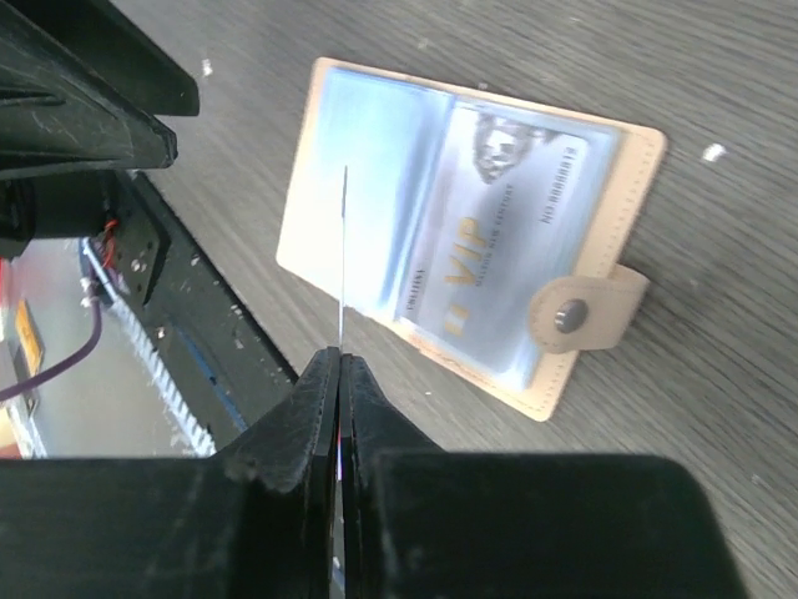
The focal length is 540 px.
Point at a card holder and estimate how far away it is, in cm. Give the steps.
Location: (494, 205)
Edge pixels: (440, 364), (498, 97)
Size in pixels = √((498 − 440)² + (364 − 97)²) = 273 px
True size ≈ 10.3 cm
Depth = focal length × true size / size in pixels = 540 × 10.3 / 273 = 20.4 cm
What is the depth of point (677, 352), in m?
0.162
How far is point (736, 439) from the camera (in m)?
0.154
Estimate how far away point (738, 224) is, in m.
0.148
